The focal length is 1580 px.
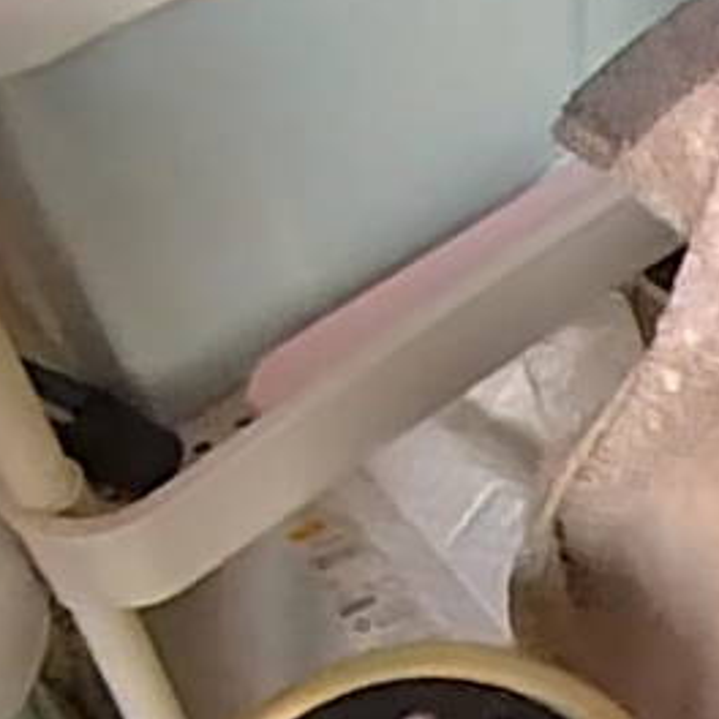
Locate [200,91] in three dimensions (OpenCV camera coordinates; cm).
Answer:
(-4.3, -7.3, 43.5)

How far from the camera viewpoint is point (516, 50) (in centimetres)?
48.6

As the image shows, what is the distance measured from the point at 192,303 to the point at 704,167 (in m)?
0.210

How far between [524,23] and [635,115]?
194 millimetres

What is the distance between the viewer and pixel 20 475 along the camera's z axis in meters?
0.404

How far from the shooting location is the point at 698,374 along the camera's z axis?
287 mm

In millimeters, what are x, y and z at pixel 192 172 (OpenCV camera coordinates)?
(-46, -52, 446)

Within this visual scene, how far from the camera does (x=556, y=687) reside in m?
0.279

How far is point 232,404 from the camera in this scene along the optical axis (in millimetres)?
480

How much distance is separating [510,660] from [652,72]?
0.362 ft

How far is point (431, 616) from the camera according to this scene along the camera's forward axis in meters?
0.705

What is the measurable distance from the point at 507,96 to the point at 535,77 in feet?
0.036

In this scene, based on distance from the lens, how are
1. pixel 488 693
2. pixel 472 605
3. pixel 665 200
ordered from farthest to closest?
1. pixel 472 605
2. pixel 665 200
3. pixel 488 693

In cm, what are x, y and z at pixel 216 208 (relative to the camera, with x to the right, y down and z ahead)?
(-4.0, -4.3, 45.6)

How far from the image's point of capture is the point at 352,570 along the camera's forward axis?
28.57 inches

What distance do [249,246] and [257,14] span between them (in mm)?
71

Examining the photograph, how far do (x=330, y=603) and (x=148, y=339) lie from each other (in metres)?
0.283

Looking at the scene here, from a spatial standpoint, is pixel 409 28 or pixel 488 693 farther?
pixel 409 28

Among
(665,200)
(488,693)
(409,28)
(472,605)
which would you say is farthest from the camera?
(472,605)

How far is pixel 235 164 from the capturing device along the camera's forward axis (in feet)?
1.485

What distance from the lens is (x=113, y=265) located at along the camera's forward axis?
1.450 ft

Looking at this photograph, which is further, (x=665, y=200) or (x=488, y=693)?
(x=665, y=200)
